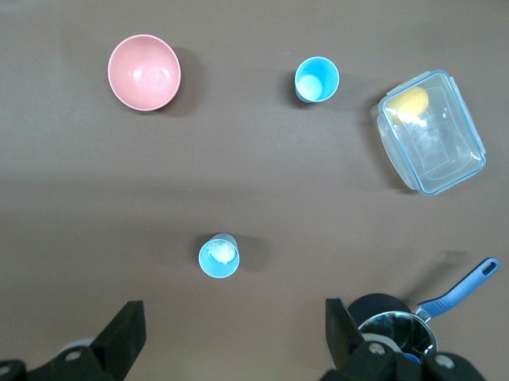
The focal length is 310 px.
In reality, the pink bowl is 13.4 cm wide.
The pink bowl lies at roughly 59.3 cm from the camera.
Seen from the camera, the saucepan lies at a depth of 59.5 cm.
